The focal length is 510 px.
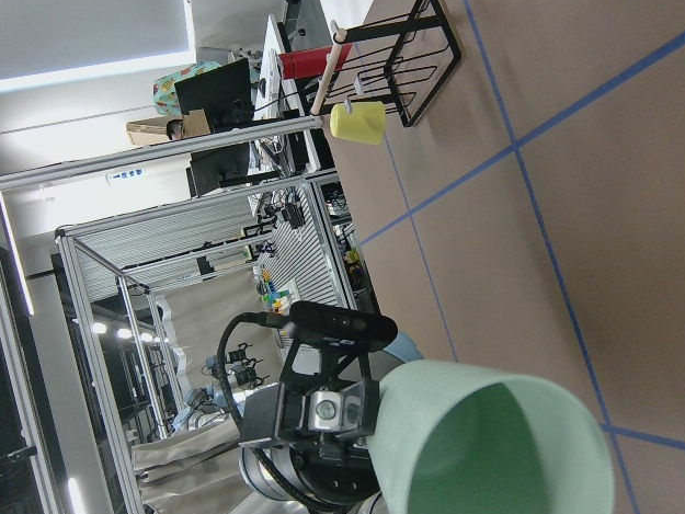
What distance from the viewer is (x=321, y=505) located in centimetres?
33.6

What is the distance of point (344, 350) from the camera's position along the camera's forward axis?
14.98 inches

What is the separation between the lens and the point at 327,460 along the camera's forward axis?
12.28 inches

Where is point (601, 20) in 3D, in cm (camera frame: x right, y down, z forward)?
(26.6, -24.3, 51.7)

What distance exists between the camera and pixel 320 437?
0.925ft

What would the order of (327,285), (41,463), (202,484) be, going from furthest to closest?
(327,285), (202,484), (41,463)

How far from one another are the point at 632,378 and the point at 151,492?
5.735 feet

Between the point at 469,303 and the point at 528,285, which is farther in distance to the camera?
the point at 469,303

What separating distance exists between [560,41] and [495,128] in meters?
0.169

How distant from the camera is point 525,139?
26.64 inches

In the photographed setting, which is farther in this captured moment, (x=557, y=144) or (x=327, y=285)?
(x=327, y=285)

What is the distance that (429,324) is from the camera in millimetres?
1152

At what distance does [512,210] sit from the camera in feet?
2.445

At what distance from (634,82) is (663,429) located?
391 millimetres

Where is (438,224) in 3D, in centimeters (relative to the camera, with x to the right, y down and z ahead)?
(18.6, -6.3, 97.3)

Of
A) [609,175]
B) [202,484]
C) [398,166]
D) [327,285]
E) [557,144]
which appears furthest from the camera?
[327,285]

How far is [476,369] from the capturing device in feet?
0.733

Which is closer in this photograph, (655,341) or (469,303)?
(655,341)

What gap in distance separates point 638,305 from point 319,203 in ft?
5.177

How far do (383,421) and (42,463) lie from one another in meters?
1.292

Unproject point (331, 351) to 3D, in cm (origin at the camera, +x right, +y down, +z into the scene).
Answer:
(-0.8, 7.0, 37.7)

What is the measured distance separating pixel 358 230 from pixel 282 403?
1.170 metres

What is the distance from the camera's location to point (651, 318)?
1.838 ft
